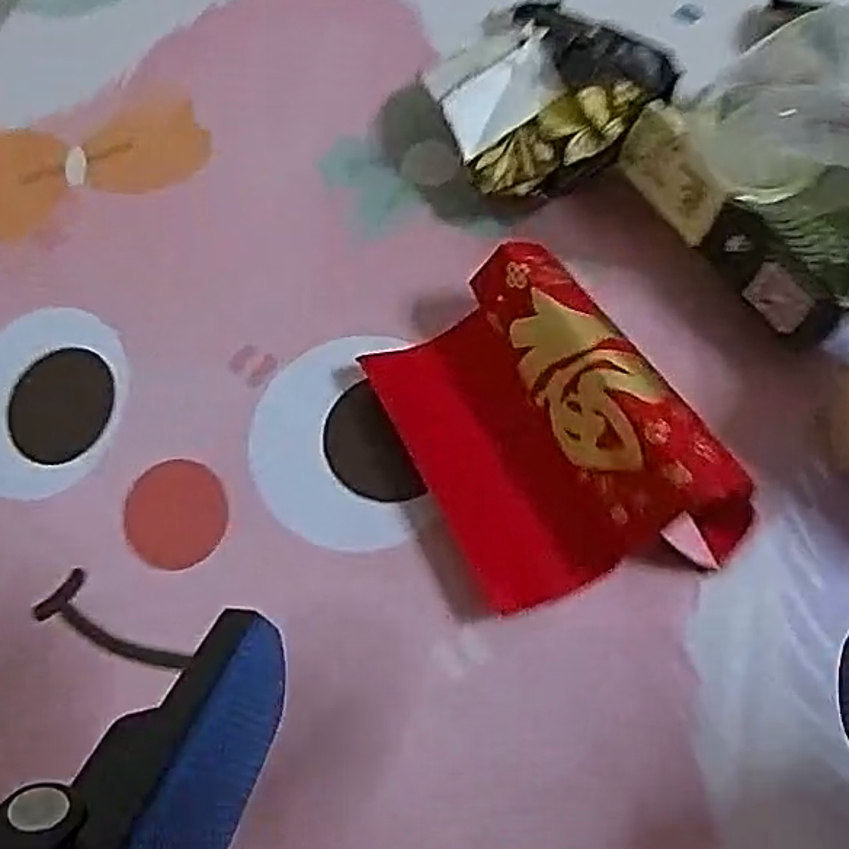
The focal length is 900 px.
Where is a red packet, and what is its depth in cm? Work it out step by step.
Pixel: (556, 451)
Edges: (452, 532), (653, 369)
Apparent size = sqrt((653 - 452)^2 + (532 - 369)^2) = 259 px
Actual size ≈ 7.1 cm
Depth = focal length * actual size / apparent size = 900 * 7.1 / 259 = 24.7 cm
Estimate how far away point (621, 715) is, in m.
0.232
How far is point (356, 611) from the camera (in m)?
0.239
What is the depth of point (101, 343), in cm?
26.7
